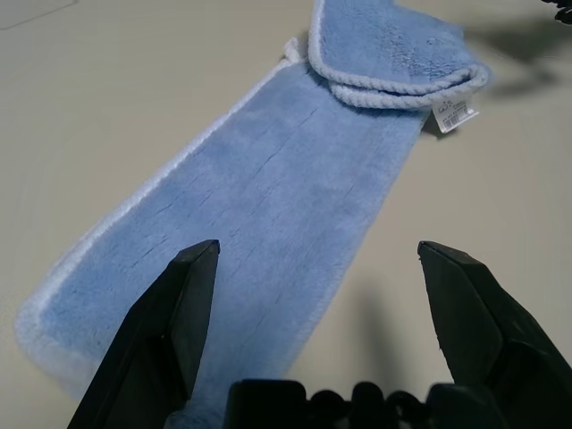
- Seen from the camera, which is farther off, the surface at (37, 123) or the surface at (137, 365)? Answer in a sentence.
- The surface at (37, 123) is further.
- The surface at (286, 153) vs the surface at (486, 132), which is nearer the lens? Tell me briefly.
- Looks like the surface at (286, 153).
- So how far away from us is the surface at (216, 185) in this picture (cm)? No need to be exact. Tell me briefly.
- Somewhere near 18 cm.
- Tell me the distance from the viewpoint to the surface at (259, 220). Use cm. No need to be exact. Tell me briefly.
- Close to 17 cm.
